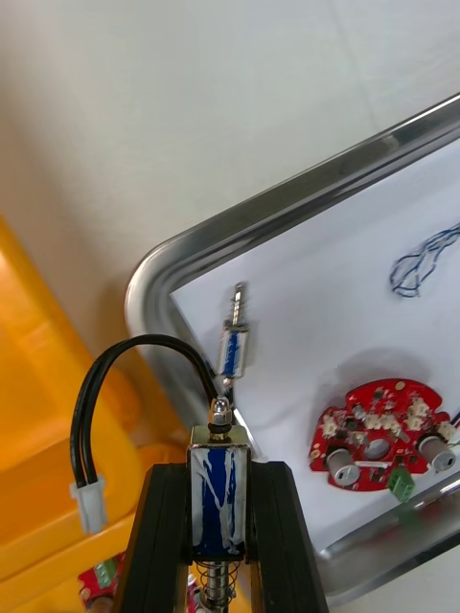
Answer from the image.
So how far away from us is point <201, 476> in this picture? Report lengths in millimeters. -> 93 millimeters
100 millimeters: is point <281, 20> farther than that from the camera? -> yes
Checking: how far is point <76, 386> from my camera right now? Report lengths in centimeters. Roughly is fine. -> 15 centimeters
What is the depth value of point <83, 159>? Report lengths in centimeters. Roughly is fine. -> 20 centimeters
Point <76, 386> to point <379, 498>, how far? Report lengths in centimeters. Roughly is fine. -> 23 centimeters
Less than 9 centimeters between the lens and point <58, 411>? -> no
